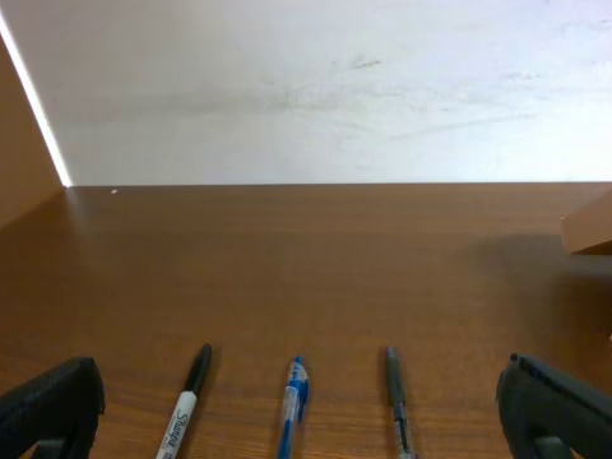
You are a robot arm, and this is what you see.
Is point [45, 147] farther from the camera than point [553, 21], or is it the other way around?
point [45, 147]

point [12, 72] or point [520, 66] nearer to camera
point [520, 66]

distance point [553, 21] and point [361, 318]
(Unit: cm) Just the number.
42.5

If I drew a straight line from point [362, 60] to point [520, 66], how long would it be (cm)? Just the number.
19.8

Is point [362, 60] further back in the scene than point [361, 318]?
yes

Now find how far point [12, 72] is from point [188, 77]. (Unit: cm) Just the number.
28.5

